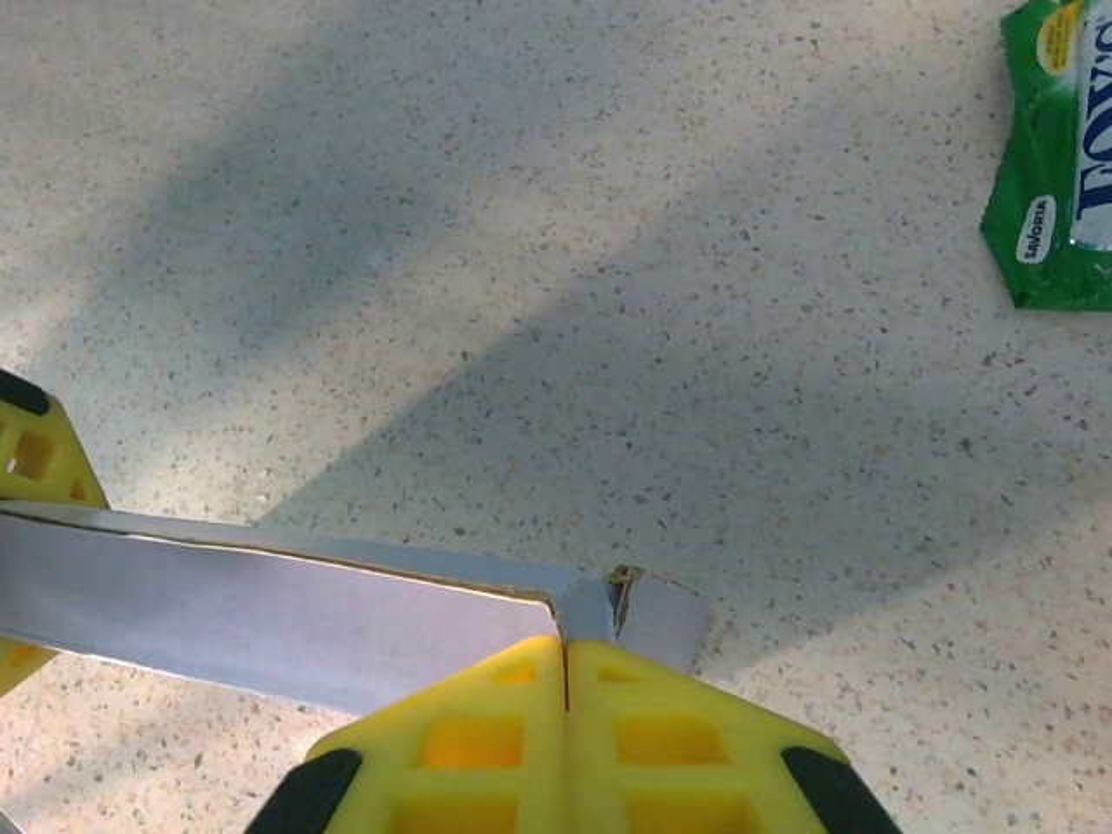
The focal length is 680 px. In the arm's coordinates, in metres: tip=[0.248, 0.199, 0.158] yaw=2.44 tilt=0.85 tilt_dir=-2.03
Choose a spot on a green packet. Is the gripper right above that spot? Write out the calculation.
Green packet: at (1048, 216)
Spot straight below the gripper: (682, 675)
Error right in the image: about 0.137 m
Error up in the image: about 0.147 m
Image right, in the arm's axes = (cos(yaw), sin(yaw)) = (cos(2.44), sin(2.44)) = (-0.764, 0.645)
Image up, in the arm's axes = (-sin(yaw), cos(yaw)) = (-0.645, -0.764)
Move = error right * image right + error up * image up = 0.137 * (-0.764, 0.645) + 0.147 * (-0.645, -0.764) = (-0.199, -0.024) m
Goal = tip + move = (0.248, 0.199) + (-0.199, -0.024) = (0.049, 0.175) m
Distance to move = sqrt((-0.199)^2 + (-0.024)^2) = 0.200 m
Lined up (within 0.02 m)? 0.200 >= 0.02, so no
